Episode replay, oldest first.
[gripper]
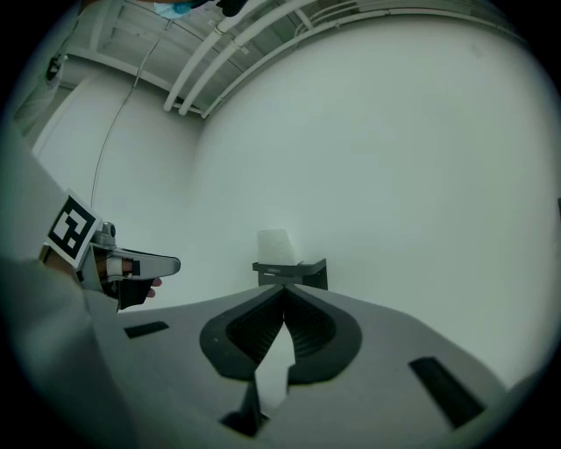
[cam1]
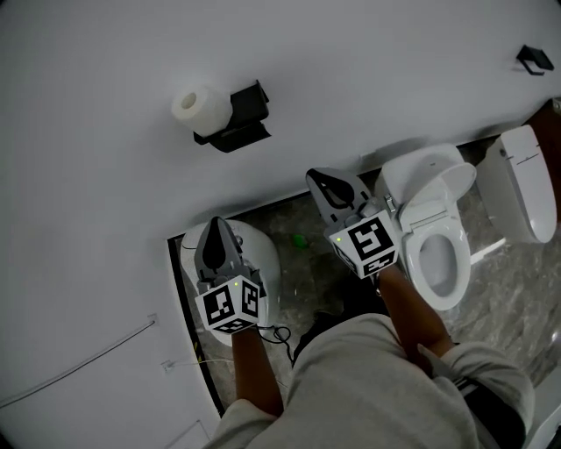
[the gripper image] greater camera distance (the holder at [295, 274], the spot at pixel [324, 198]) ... spot at pixel [324, 198]
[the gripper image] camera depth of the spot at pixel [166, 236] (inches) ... 34.0
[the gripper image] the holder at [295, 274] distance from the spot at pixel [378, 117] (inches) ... 18.8
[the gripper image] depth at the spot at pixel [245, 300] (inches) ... 3.1
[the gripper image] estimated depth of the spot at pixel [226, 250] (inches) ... 22.4
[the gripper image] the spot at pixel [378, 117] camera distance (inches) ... 10.7
